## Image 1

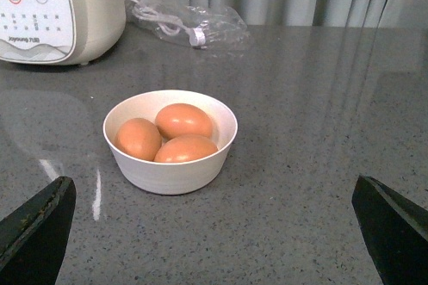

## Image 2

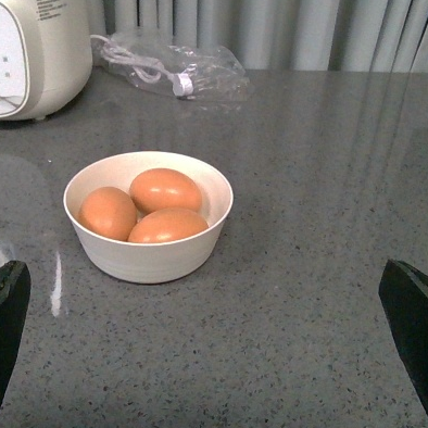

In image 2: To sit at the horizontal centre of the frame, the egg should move right.
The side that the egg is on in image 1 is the left.
